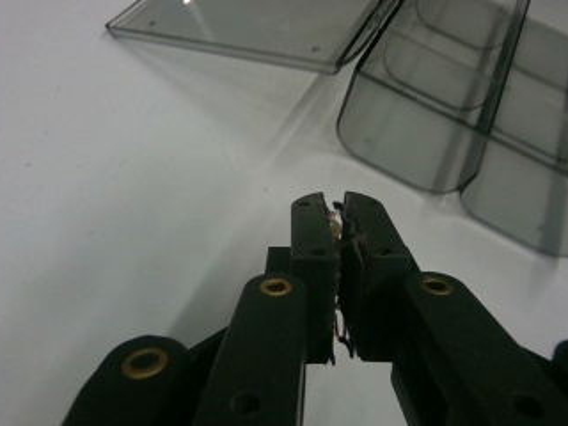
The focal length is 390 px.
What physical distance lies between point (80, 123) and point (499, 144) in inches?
6.68

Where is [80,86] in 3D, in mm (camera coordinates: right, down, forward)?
(-93, -58, 179)

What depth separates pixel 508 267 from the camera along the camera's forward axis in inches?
6.44

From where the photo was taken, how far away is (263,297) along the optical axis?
0.066 meters

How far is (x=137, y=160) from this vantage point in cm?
16.4

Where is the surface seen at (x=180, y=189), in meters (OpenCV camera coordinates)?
(-0.043, -0.010, 0.161)

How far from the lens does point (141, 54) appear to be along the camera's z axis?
0.633 feet

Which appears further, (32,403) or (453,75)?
(453,75)

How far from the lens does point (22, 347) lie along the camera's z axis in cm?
12.6

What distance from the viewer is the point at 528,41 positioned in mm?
216

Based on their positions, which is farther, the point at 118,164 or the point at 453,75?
the point at 453,75

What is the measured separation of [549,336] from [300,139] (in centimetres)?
13.4

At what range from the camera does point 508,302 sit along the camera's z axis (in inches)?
6.13

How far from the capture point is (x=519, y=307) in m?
0.155

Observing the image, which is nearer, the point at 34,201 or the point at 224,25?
the point at 34,201

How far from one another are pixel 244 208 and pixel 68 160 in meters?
0.075

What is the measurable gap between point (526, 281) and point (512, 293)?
1.0 cm

